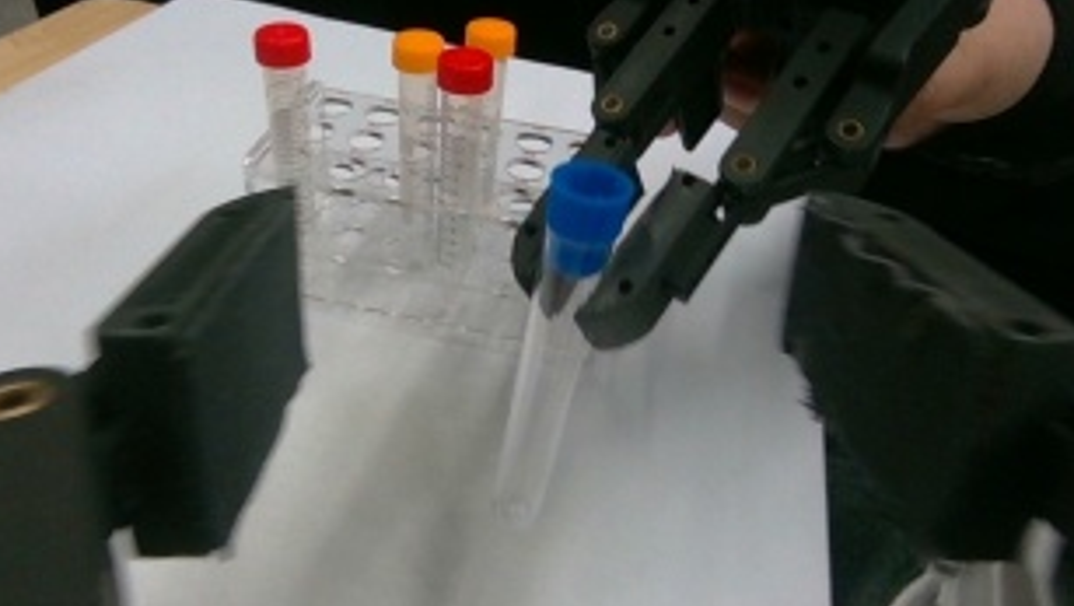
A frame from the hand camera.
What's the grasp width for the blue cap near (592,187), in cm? 1.4 cm
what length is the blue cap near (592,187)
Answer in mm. 24 mm
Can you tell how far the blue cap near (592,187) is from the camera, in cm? 15.5 cm
